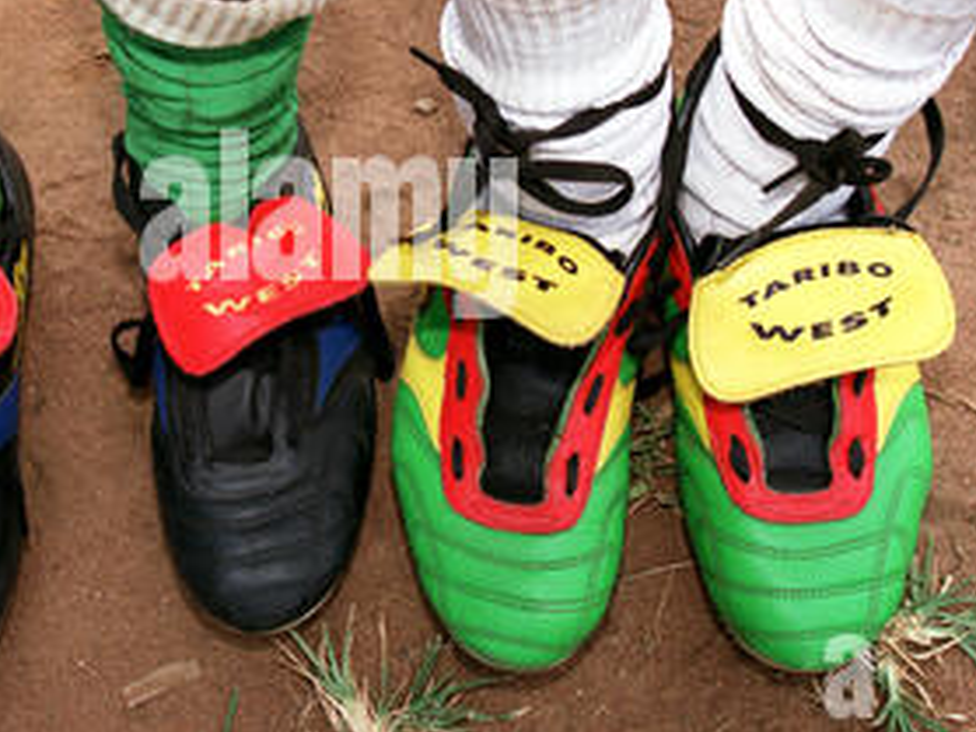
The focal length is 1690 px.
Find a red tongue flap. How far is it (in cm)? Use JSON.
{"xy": [250, 281], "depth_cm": 70.8}
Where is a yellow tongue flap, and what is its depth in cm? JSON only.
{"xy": [816, 313], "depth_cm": 67.7}
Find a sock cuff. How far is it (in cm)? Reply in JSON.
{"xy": [236, 15], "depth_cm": 62.3}
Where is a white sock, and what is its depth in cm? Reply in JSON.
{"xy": [830, 36], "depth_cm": 61.9}
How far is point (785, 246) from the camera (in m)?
0.684
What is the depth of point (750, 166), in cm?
68.0
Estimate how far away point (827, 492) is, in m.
0.682
